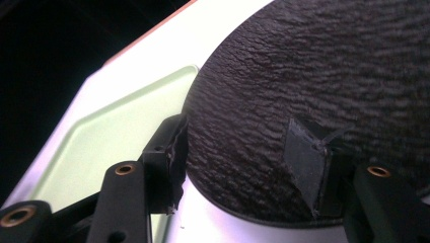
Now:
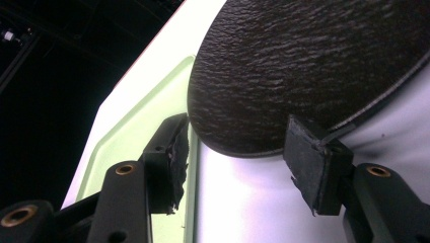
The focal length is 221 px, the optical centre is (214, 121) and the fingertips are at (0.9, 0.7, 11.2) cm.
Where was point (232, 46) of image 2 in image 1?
[238, 73]
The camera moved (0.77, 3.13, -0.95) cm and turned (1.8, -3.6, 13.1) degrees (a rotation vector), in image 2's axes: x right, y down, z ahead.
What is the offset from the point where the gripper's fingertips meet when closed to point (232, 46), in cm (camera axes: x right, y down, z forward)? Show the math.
In image 1: (238, 73)
Lens distortion: small
With the camera's turn undone = (238, 73) rotated by (-1.8, 3.6, -13.1) degrees = (241, 74)
Disparity in y = 74 - 46 = 28 px
Pixels from centre = 74 - 121 = -47 px
Depth = (focal length * move down - pixels from centre * move ahead) / disparity = (221 * 3.13 - (-47) * (-0.95)) / 28 = (691.73 - 44.65) / 28 = 647.08 / 28 = 23.1 cm
Right of the camera = (x - centre x) * depth / focal length = (232 - 214) * 23.1 / 221 = 1.9 cm
Down from the camera = (y - centre y) * depth / focal length = (46 - 121) * 23.1 / 221 = -7.8 cm
Offset = (right, down, depth) - fingertips = (1.9, -7.8, 23.1) - (0.9, 0.7, 11.2) = (1.0, -8.5, 11.9) cm
Would the fingertips close on that exact spot? no
